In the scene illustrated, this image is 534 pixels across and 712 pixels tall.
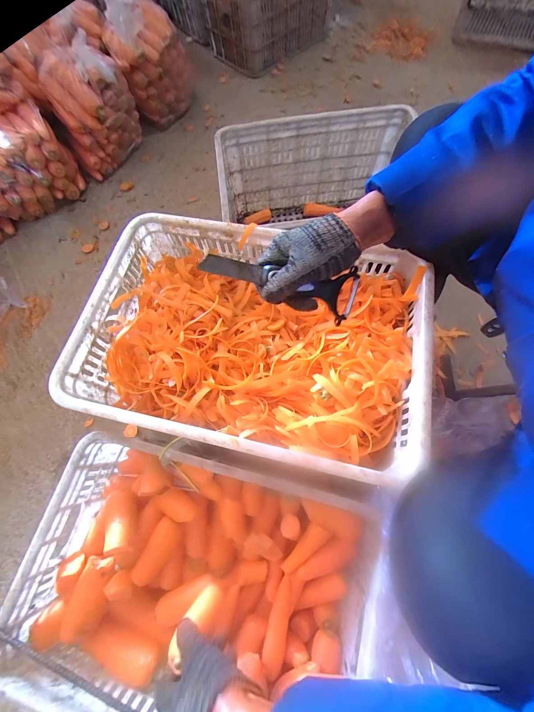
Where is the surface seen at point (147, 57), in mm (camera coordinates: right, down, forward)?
(-537, -1338, 1232)

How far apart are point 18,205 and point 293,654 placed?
61.20 inches

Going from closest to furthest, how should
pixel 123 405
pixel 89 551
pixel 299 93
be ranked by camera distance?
pixel 89 551 → pixel 123 405 → pixel 299 93

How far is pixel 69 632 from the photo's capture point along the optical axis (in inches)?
16.41

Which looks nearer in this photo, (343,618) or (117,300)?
(343,618)

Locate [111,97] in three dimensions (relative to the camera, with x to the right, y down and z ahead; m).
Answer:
(-0.595, -0.990, 1.051)

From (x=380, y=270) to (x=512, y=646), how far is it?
0.53 metres

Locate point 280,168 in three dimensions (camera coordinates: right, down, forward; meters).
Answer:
(0.041, -0.574, 0.841)

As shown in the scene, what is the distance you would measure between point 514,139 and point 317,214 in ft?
2.42

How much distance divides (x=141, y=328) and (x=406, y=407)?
534mm

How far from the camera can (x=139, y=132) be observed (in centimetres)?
128.3

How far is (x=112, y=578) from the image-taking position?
457 millimetres

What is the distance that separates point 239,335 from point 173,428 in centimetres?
24.3

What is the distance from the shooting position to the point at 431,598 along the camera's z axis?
25.2 cm

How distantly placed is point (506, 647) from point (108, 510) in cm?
53.5

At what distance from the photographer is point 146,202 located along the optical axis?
1.13 metres

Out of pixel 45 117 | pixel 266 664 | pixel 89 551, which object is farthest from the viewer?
pixel 45 117

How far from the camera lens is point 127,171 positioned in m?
1.19

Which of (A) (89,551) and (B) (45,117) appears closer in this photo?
(A) (89,551)

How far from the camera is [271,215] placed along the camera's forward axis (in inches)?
38.10

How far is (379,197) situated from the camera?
292 millimetres

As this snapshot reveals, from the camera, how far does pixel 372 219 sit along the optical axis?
290mm
